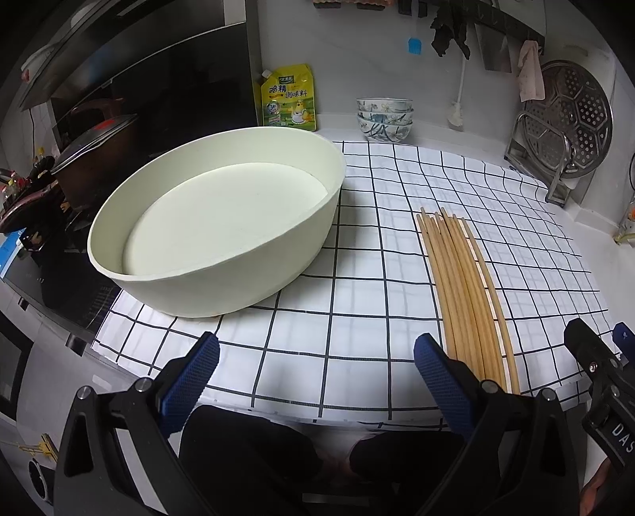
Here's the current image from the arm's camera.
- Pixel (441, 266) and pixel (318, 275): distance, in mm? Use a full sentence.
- Between pixel (441, 266) and pixel (318, 275), the distance is 128 mm.
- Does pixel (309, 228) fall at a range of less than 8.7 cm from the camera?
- No.
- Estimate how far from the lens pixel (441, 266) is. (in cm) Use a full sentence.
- Relative to the camera, pixel (441, 266) sits at a depth of 22.9 cm.
